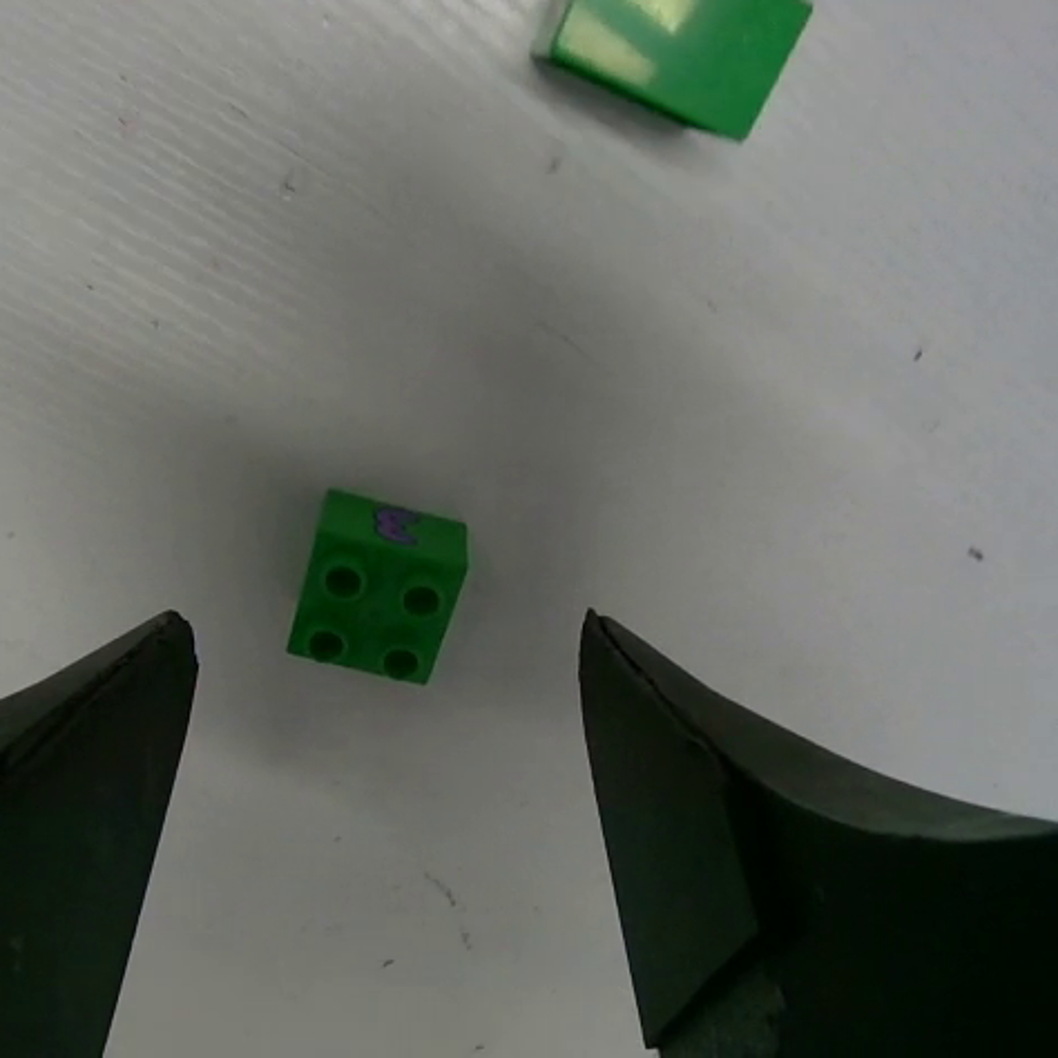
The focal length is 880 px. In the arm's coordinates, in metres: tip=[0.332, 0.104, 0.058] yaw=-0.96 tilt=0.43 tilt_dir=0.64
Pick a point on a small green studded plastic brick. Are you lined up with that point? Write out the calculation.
Small green studded plastic brick: at (385, 579)
Where the gripper would land: (393, 554)
Error right in the picture ≈ -0.003 m
Error up in the picture ≈ -0.005 m
Picture right, in the arm's axes = (cos(yaw), sin(yaw)) = (cos(-0.96), sin(-0.96)) = (0.574, -0.819)
Picture up, in the arm's axes = (-sin(yaw), cos(yaw)) = (0.819, 0.574)
Move = error right × picture right + error up × picture up = -0.003 × (0.574, -0.819) + (-0.005) × (0.819, 0.574) = (-0.006, 0.000) m
Goal = tip + move = (0.332, 0.104) + (-0.006, 0.000) = (0.326, 0.104) m
Length of the move = √((-0.006)² + 0.000²) = 0.006 m
Lined up (within 0.02 m)? 0.006 < 0.02, so yes
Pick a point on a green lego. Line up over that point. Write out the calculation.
Green lego: at (697, 54)
Where the gripper would land: (393, 554)
Error right in the picture ≈ 0.043 m
Error up in the picture ≈ 0.088 m
Picture right, in the arm's axes = (cos(yaw), sin(yaw)) = (cos(-0.96), sin(-0.96)) = (0.574, -0.819)
Picture up, in the arm's axes = (-sin(yaw), cos(yaw)) = (0.819, 0.574)
Move = error right × picture right + error up × picture up = 0.043 × (0.574, -0.819) + 0.088 × (0.819, 0.574) = (0.097, 0.015) m
Goal = tip + move = (0.332, 0.104) + (0.097, 0.015) = (0.429, 0.119) m
Length of the move = √(0.097² + 0.015²) = 0.098 m
Lined up to begin with (within 0.02 m)? 0.098 ≥ 0.02, so no
